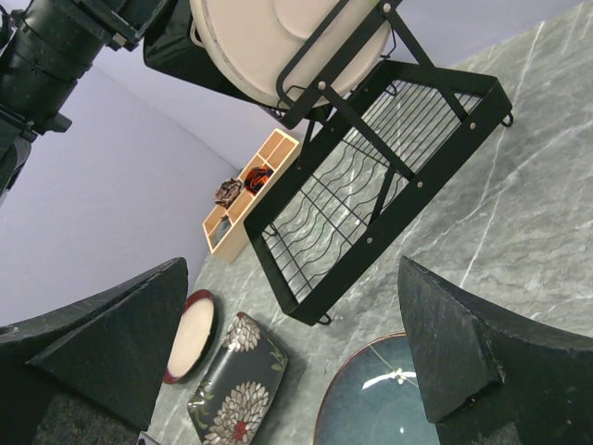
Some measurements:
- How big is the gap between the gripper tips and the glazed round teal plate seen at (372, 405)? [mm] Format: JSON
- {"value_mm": 319}
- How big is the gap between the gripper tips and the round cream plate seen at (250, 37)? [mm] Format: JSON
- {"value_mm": 262}
